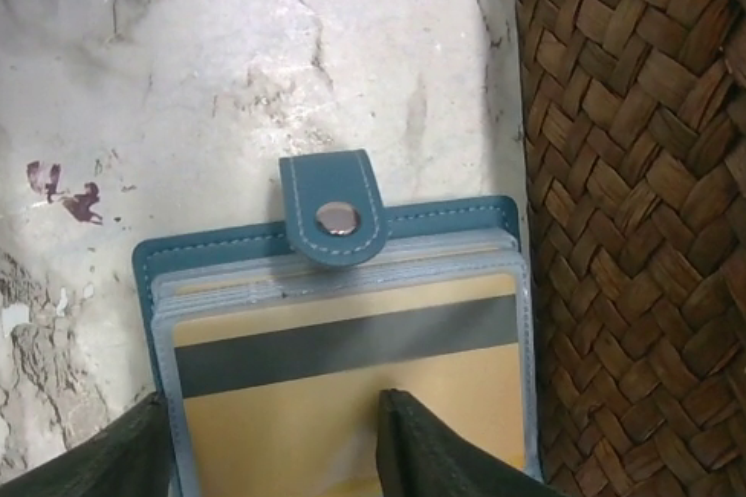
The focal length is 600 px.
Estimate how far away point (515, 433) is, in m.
0.155
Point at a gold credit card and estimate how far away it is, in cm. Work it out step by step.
Location: (283, 381)
Opposite edges: (188, 427), (521, 368)
Size in the image = √((521 - 188)² + (427 - 368)²) = 338 px
True size ≈ 8.4 cm
Depth = focal length × true size / size in the image = 600 × 8.4 / 338 = 14.9 cm
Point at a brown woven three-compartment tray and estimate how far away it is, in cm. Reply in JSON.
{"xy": [655, 57], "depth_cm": 11.1}
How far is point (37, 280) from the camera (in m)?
0.152
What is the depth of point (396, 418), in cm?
13.0
